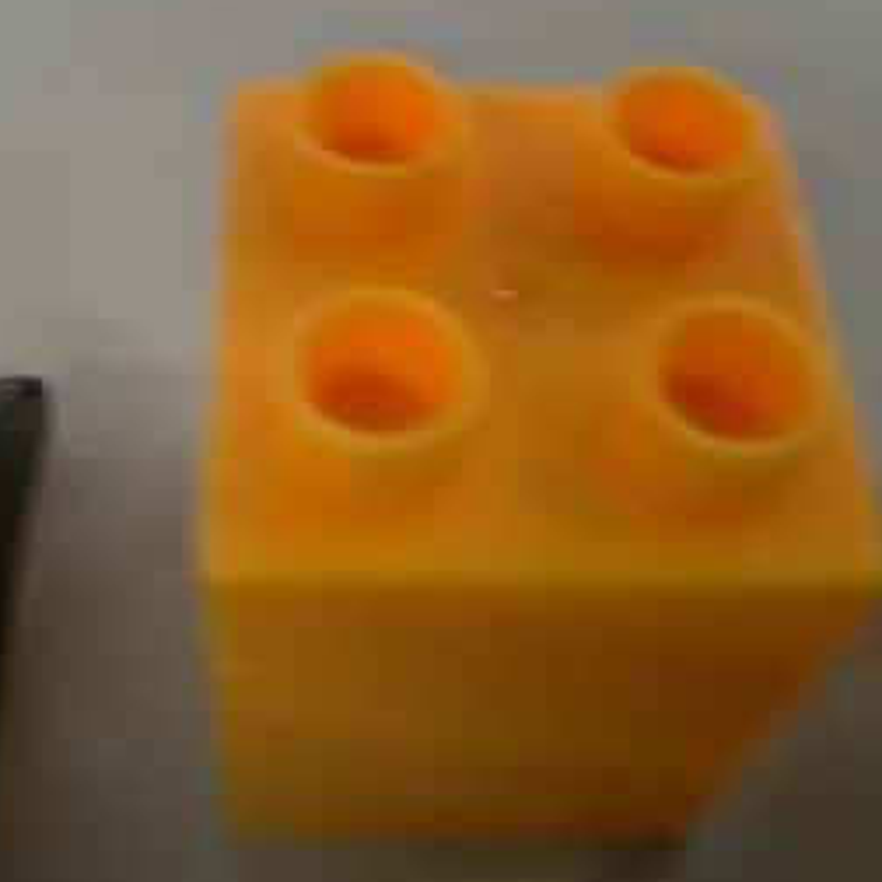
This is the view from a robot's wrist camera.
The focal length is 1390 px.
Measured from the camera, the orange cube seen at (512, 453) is 2.9 in away.
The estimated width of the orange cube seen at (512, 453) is 1.4 in.
